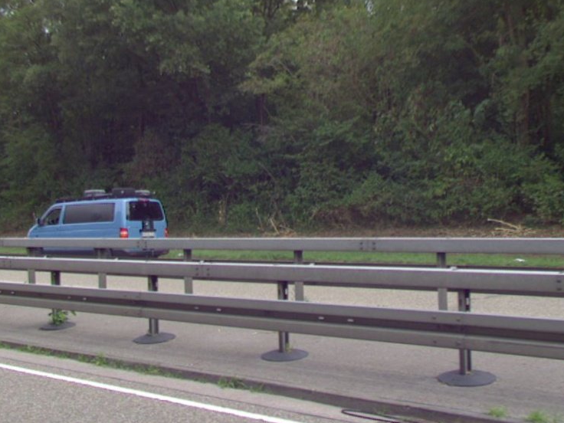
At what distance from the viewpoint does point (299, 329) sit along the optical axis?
739 centimetres

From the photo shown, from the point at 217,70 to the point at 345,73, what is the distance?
11335 mm

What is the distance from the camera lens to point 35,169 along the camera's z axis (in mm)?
42659

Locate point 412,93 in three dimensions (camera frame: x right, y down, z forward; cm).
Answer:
(463, -411, 2784)

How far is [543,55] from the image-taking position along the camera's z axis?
28.0 m

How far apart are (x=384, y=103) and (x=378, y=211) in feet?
28.7

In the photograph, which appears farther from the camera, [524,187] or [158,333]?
[524,187]

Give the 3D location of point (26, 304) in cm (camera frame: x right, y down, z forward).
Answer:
(-350, 124, 1021)

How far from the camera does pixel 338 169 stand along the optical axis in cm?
2947

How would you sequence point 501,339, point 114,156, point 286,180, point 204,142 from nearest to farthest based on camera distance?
point 501,339 → point 286,180 → point 204,142 → point 114,156

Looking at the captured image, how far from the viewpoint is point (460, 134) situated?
26260mm

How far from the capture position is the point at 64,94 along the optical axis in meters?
36.9

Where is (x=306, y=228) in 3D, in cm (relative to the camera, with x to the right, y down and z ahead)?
(93, 64, 2967)

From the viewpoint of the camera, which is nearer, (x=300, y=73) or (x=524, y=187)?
(x=524, y=187)

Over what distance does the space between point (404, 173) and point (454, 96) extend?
3.24 meters

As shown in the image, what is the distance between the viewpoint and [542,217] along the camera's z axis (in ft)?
82.1

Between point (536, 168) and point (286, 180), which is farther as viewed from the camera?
point (286, 180)

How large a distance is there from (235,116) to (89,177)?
346 inches

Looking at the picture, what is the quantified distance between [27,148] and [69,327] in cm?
3785

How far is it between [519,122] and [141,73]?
17.9 m

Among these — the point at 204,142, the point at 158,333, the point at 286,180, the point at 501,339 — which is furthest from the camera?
the point at 204,142

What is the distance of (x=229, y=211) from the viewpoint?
33062mm

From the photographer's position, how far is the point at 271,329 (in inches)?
297
